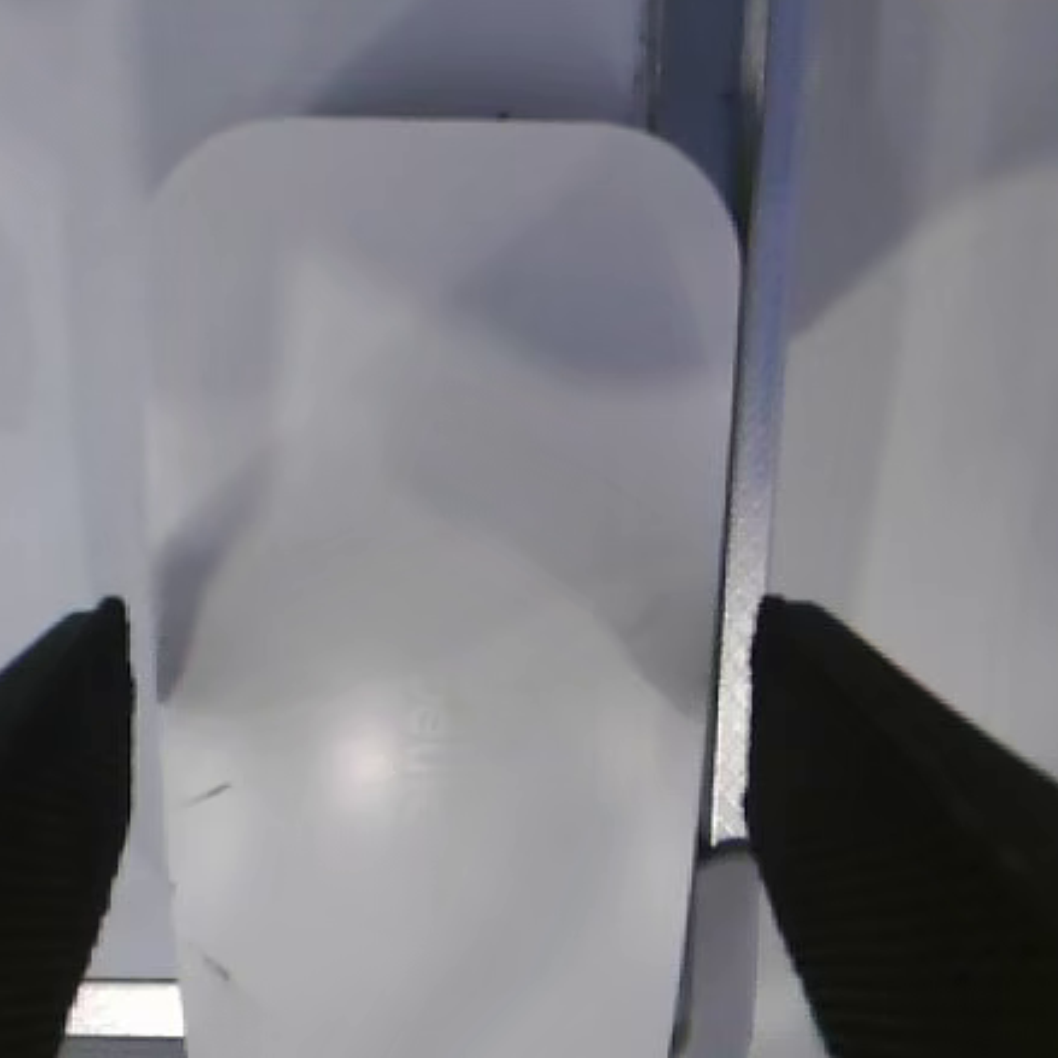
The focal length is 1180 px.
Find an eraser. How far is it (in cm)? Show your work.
Pixel: (439, 574)
Edge pixels: (155, 588), (714, 588)
Span in pixels = 714 - 155 = 559 px
Actual span ≈ 6.3 cm
Depth = focal length · actual span / span in pixels = 1180 · 6.3 / 559 = 13.3 cm
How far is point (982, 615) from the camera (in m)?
0.176
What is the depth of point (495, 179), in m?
0.123
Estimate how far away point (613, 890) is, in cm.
14.2
